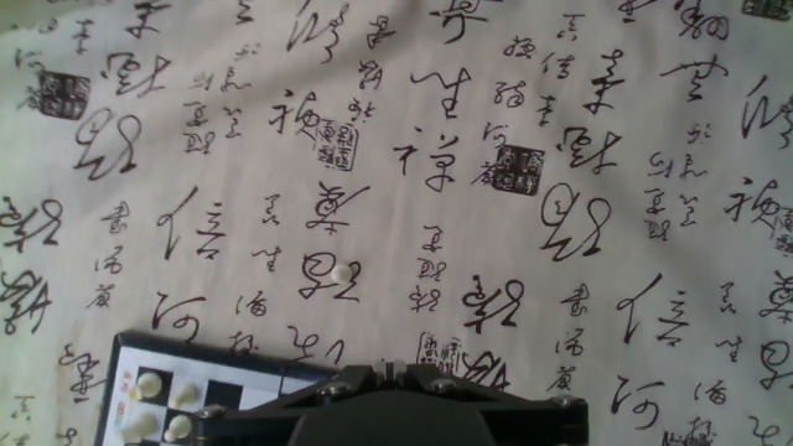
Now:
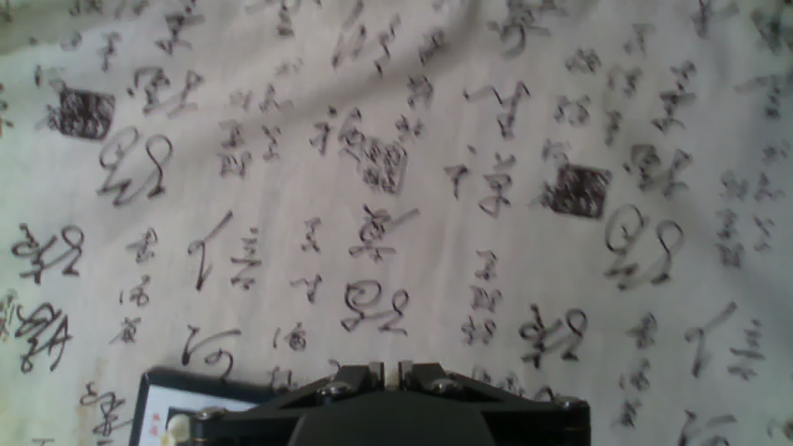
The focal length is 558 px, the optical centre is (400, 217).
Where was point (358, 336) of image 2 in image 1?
[315, 303]
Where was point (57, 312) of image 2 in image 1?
[38, 279]
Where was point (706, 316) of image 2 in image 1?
[636, 288]
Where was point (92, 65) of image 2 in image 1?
[68, 49]
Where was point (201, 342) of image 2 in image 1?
[170, 308]
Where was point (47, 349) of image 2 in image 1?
[29, 313]
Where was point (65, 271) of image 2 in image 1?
[45, 241]
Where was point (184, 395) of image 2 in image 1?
[152, 356]
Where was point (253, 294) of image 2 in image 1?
[217, 263]
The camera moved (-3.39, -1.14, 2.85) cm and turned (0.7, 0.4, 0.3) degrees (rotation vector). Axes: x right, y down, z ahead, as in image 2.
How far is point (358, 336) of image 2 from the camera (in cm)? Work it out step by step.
Same point in image 1: (315, 303)
Lens distortion: small
Corrected for the turn = (315, 303) rotated by (-0.7, -0.4, -0.3) degrees = (311, 311)
Disparity in x = 311 - 358 = -47 px
Pixels from centre = 311 - 400 = -89 px
Depth = (focal length * move right - pixels from centre * move ahead) / disparity = (558 * (-3.39) - (-89) * 2.85) / (-47) = (-1891.62 - (-253.65)) / (-47) = -1637.97 / (-47) = 34.9 cm
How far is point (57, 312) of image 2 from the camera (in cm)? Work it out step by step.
Same point in image 1: (38, 279)
Lens distortion: small
Corrected for the turn = (38, 279) rotated by (-0.7, -0.4, -0.3) degrees = (32, 288)
Disparity in x = 32 - 57 = -25 px
Pixels from centre = 32 - 400 = -368 px
Depth = (focal length * move right - pixels from centre * move ahead) / disparity = (558 * (-3.39) - (-368) * 2.85) / (-25) = (-1891.62 - (-1048.8)) / (-25) = -842.82 / (-25) = 33.7 cm
